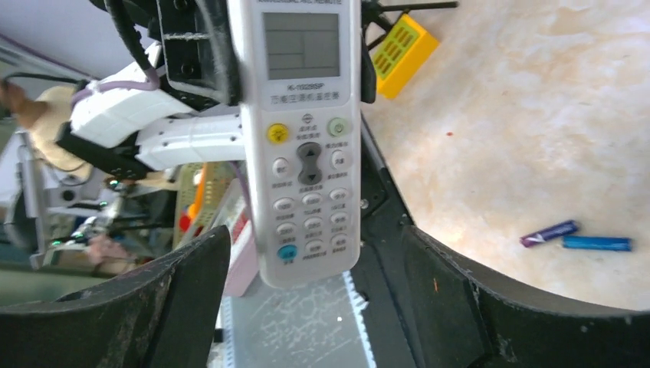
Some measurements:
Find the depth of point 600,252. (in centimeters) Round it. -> roughly 25cm
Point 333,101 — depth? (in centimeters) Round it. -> roughly 13cm
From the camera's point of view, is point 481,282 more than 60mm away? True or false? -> true
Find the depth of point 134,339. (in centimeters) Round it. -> roughly 7cm
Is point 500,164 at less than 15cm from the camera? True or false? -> false
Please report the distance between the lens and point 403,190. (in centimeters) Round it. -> roughly 43cm
